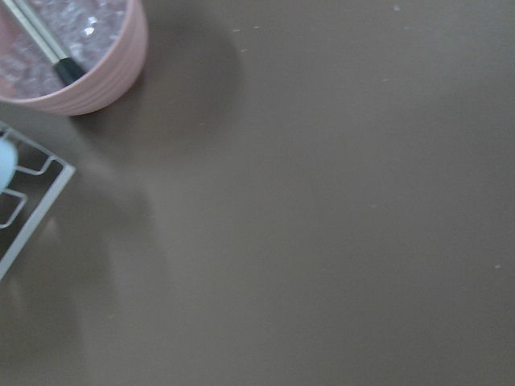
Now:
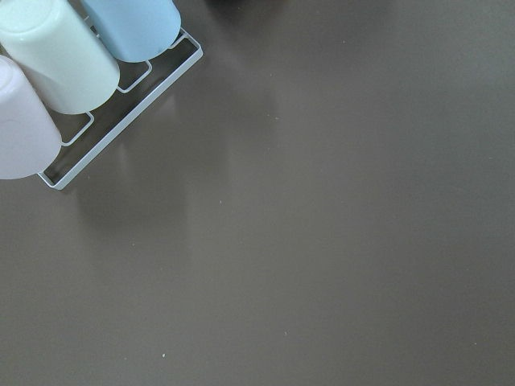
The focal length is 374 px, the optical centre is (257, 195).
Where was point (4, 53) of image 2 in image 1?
out of view
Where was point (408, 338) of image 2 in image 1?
[392, 349]
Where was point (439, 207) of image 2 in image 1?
[416, 221]
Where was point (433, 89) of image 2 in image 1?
[405, 108]
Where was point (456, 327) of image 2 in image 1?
[438, 337]
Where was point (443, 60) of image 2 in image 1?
[413, 80]
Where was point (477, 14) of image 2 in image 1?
[444, 35]
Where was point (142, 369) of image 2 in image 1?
out of view
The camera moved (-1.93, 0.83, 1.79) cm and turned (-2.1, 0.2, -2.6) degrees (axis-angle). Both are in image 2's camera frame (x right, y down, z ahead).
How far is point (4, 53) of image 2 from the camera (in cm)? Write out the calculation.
Match in image 1: out of view, so can't triangulate
Depth by eye ~ 31.4 cm
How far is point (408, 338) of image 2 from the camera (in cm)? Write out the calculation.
Match in image 1: (392, 349)
Lens distortion: small
With the camera's turn undone = (392, 349) rotated by (2.1, -0.2, 2.6) degrees = (382, 339)
Shift in x = 382 - 408 = -26 px
Pixels from centre = 382 - 257 = 125 px
Depth = (focal length * move right - pixels from centre * move ahead) / shift = (374 * (-1.93) - 125 * 1.79) / (-26) = (-721.82 - 223.75) / (-26) = -945.57 / (-26) = 36.4 cm
